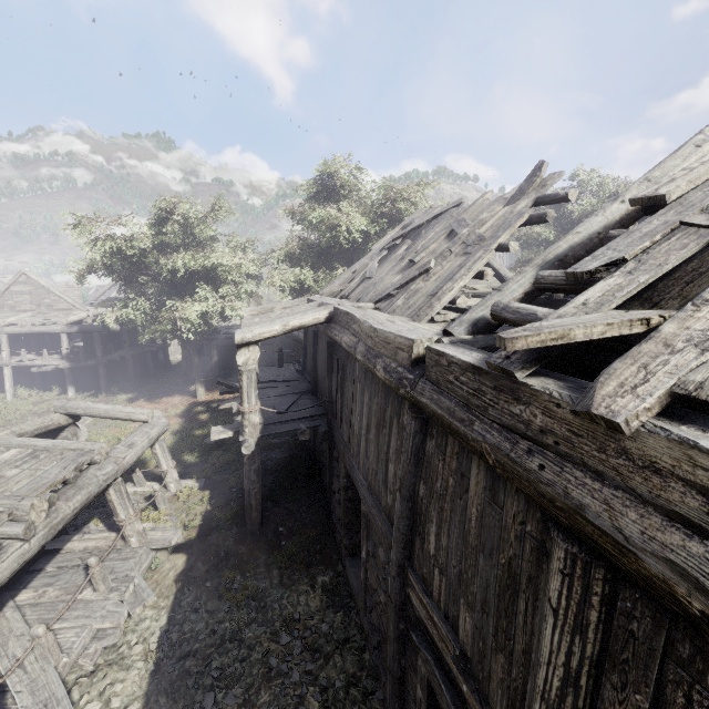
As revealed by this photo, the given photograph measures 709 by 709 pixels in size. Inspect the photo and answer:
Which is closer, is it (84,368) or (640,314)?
(640,314)

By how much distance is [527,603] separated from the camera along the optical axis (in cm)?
266

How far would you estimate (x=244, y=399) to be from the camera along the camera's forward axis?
8.55 m

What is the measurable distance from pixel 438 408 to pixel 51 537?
7177mm

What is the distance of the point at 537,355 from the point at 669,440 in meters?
0.99

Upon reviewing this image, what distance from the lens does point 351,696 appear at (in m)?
6.55

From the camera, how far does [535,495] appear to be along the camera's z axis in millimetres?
2447

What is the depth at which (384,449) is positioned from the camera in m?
5.51

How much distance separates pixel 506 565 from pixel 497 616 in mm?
535

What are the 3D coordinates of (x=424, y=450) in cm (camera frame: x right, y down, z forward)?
(84, 115, 425)

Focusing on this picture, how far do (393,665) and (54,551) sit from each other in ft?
27.9

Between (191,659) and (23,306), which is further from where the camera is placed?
(23,306)

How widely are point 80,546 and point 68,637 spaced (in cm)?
263

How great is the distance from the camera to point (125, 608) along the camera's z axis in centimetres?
696

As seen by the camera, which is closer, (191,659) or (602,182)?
(191,659)

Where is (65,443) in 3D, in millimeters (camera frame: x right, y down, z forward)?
(-6532, 2018, 8023)

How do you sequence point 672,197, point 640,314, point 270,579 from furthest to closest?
point 270,579 > point 672,197 > point 640,314

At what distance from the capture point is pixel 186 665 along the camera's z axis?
7047 mm

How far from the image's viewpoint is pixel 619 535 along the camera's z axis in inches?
73.3

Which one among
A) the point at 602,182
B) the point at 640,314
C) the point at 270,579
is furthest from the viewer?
the point at 602,182

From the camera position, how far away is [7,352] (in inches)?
950

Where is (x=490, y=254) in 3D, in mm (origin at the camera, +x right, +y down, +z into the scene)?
(2487, -1837, 6496)

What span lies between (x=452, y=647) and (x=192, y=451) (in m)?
13.0
